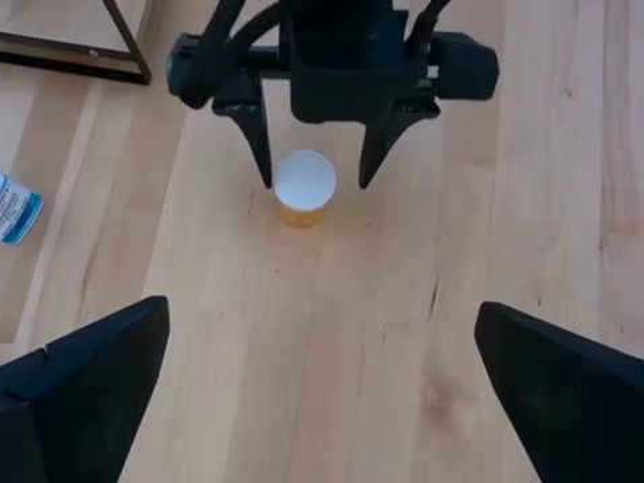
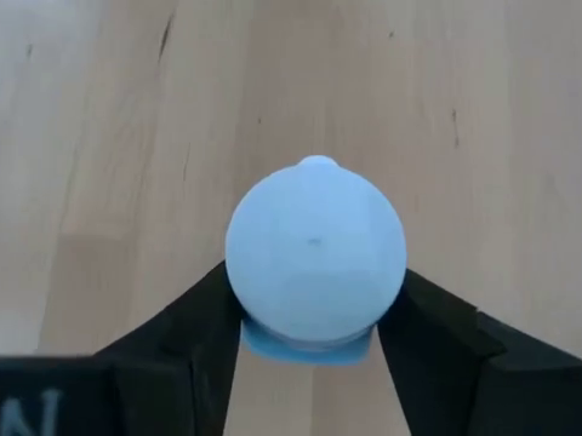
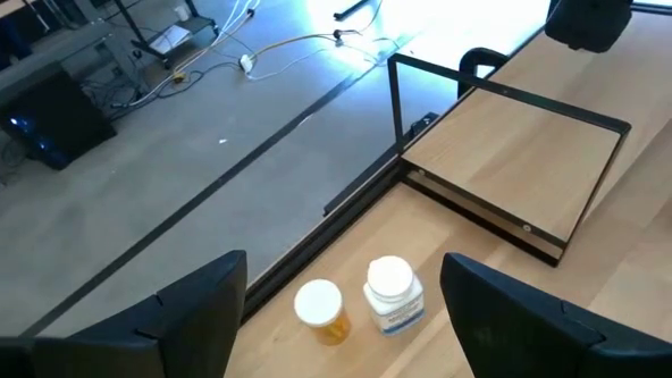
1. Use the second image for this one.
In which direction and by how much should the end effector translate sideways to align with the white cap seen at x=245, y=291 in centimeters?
left 1.6
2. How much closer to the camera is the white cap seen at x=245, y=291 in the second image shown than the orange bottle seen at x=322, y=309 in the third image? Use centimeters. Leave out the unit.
24.9
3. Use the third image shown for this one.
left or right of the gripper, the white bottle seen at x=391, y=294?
right
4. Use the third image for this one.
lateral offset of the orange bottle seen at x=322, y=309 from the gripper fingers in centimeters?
left 0.1
